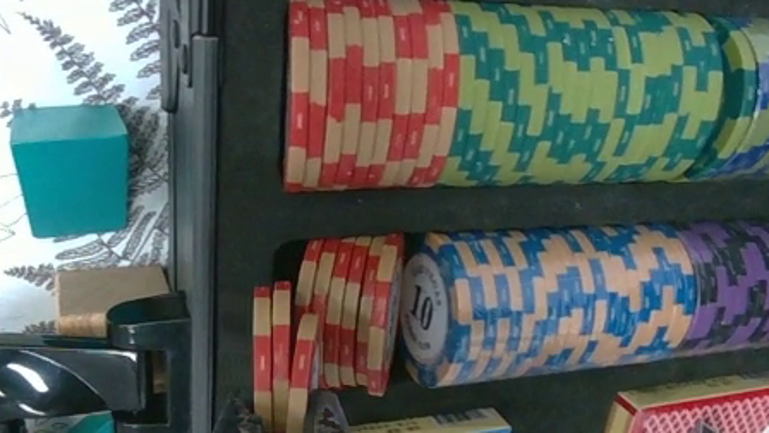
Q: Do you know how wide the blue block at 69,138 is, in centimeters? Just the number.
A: 2.5
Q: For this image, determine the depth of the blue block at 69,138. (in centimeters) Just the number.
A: 16.1
